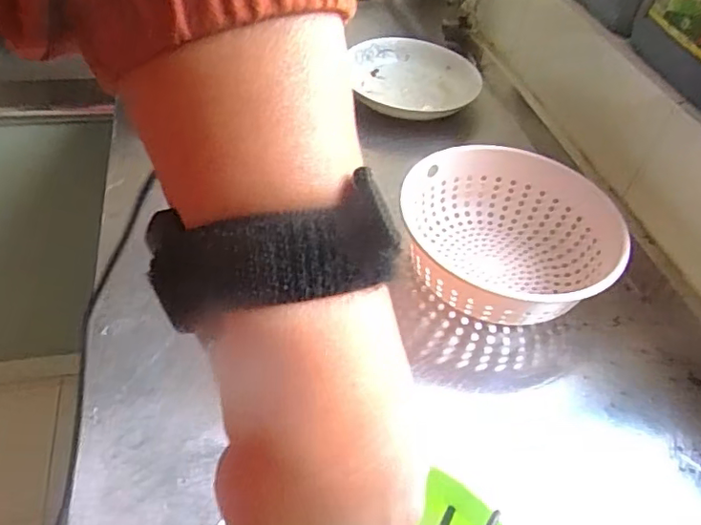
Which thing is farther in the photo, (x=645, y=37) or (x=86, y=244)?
(x=86, y=244)

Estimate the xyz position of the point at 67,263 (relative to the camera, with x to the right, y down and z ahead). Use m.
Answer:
(-0.600, 0.003, 1.204)

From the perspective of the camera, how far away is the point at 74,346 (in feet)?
4.100

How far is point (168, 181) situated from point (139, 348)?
375 mm

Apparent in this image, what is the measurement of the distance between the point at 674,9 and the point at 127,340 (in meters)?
0.582

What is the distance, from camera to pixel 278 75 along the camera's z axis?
129 mm

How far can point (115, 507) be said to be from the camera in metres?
0.391

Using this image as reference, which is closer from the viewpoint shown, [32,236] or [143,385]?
[143,385]

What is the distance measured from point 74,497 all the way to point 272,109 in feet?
1.223

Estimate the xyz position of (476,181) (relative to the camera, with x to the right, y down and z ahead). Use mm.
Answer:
(137, -88, 620)

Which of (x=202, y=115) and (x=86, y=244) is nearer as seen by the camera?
(x=202, y=115)

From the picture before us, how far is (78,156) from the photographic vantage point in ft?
3.463

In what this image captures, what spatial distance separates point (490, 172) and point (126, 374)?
1.355ft

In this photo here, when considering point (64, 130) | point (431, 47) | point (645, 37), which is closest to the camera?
point (645, 37)

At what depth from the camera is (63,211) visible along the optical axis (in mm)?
1136

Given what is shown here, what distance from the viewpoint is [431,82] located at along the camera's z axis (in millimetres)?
833

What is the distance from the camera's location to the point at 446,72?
0.835 meters

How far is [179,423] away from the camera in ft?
1.430

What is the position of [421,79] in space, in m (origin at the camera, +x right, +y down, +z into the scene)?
(0.105, -0.269, 0.836)

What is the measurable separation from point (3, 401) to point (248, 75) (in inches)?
54.69

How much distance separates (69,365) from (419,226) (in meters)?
1.012

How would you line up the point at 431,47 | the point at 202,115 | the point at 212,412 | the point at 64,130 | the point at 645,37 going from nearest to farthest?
1. the point at 202,115
2. the point at 212,412
3. the point at 645,37
4. the point at 431,47
5. the point at 64,130

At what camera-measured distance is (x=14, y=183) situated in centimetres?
108.0
